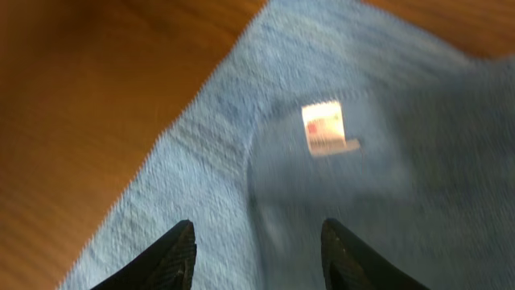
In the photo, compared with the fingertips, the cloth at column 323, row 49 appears higher.
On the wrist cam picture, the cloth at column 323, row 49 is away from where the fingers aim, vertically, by 2.3 inches up.
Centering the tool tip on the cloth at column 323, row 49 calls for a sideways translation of 1.6 inches right.
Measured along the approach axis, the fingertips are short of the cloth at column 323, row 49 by 3.7 inches.
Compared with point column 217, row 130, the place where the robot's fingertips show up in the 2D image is lower.
